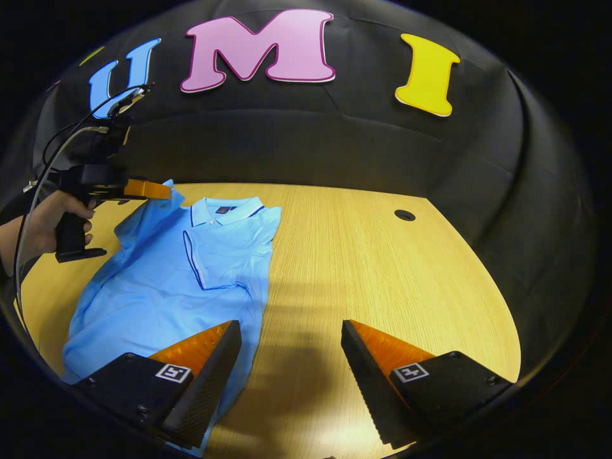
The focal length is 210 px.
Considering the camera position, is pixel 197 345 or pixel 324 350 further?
pixel 324 350

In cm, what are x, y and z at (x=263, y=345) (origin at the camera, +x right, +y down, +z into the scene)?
(-4.5, 14.8, 19.2)

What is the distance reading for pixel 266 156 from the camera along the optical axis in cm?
50.0

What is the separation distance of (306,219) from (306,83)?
35.0 centimetres

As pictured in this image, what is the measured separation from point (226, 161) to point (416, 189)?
56.4 centimetres

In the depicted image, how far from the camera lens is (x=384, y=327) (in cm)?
21.5

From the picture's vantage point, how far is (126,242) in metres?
0.252

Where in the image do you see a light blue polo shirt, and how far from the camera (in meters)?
[162, 280], 0.251 meters

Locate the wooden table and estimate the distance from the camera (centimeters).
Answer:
[379,268], 30.6 centimeters

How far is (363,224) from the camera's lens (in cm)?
41.2

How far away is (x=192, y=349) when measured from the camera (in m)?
0.084

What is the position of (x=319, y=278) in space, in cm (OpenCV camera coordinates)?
(2.0, 8.0, 28.5)

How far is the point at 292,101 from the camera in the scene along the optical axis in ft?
1.238

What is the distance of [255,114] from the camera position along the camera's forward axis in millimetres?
402

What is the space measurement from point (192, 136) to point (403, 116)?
0.548 meters

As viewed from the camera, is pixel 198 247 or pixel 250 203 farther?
pixel 250 203

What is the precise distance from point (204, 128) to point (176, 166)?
184mm

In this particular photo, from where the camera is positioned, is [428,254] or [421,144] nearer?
[428,254]

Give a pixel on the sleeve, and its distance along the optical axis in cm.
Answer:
(149, 214), 28.0 cm

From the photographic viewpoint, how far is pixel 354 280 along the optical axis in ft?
0.930
